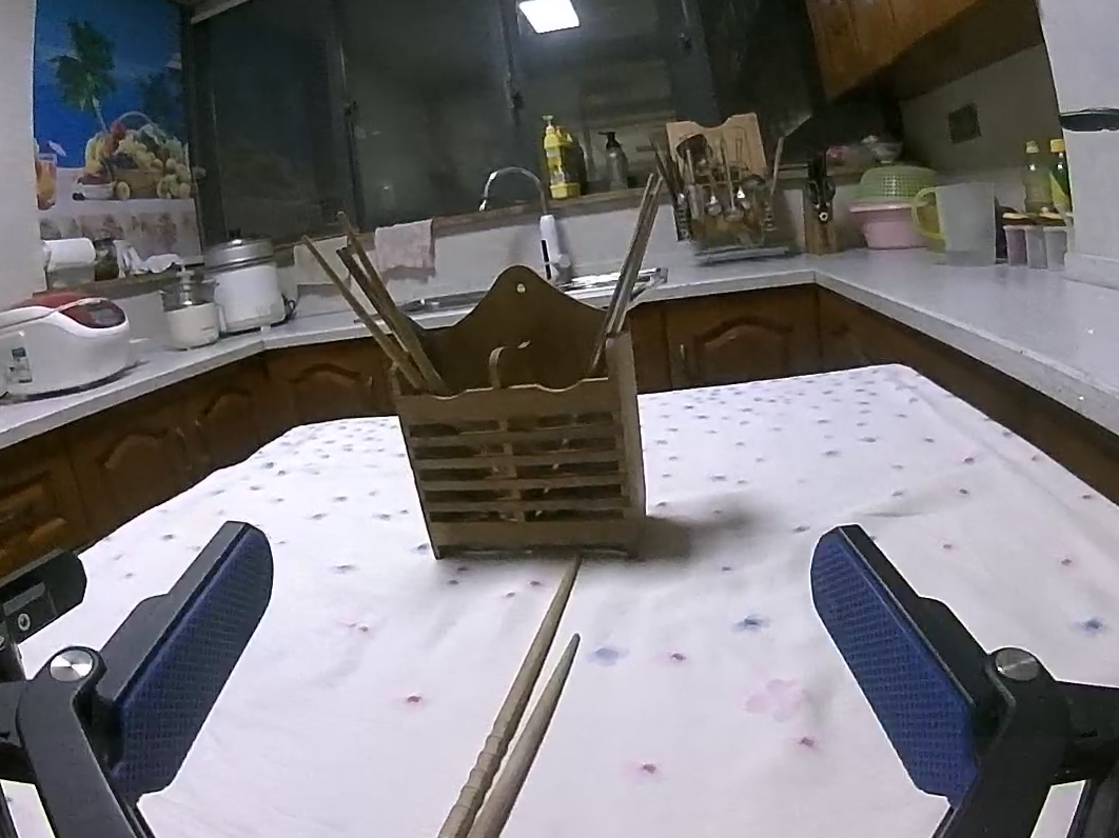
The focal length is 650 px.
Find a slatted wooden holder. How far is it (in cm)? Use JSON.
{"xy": [514, 464], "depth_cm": 40.2}
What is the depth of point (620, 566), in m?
0.378
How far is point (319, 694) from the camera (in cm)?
27.9
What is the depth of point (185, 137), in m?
2.313
